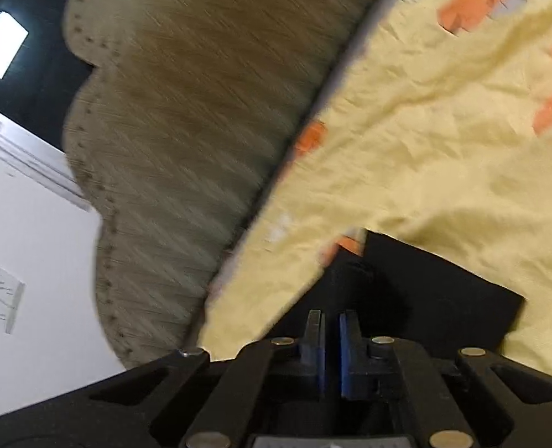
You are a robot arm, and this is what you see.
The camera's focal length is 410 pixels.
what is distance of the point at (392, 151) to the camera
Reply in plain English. Approximately 0.280 m.
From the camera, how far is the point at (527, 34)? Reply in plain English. 0.221 m or so.
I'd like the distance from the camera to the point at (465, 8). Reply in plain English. Close to 0.362 m.
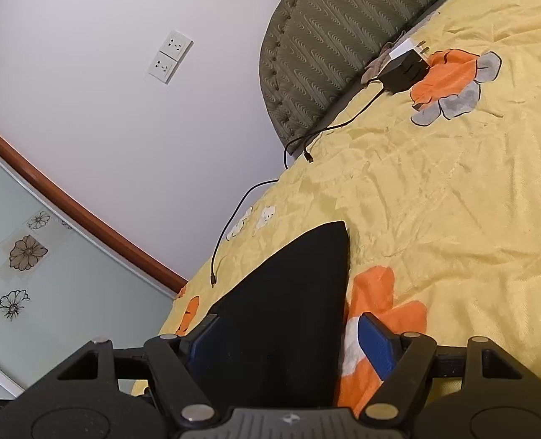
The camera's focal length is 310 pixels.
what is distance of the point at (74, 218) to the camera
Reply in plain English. Approximately 1.233 m.
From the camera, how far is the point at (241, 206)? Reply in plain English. 1.177 m or so.
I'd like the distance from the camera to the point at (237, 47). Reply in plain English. Close to 0.909 m.
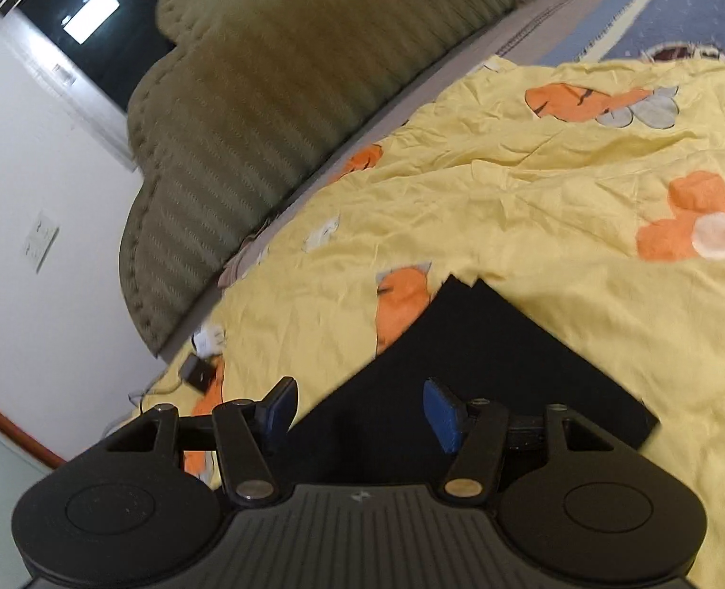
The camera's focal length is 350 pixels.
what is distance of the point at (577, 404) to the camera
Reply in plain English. Approximately 0.125 m.
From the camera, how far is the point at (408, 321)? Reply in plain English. 0.237 m or so.
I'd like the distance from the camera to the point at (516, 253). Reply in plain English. Close to 0.209 m.
